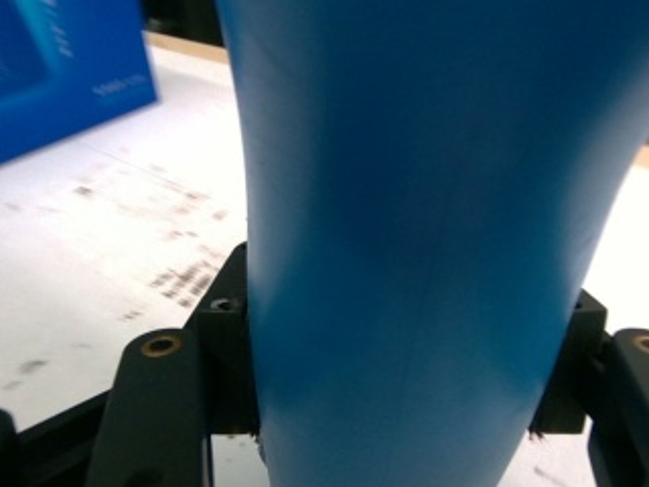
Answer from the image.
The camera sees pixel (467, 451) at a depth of 74 mm.
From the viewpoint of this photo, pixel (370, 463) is 74 mm away.
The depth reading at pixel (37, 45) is 316 mm.
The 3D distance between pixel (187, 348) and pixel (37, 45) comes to 342 mm.
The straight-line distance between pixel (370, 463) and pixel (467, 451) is 17 mm.
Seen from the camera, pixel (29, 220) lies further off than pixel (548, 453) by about 114 mm.
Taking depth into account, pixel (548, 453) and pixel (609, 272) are 119 mm apart.
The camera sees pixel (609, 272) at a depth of 232 mm.
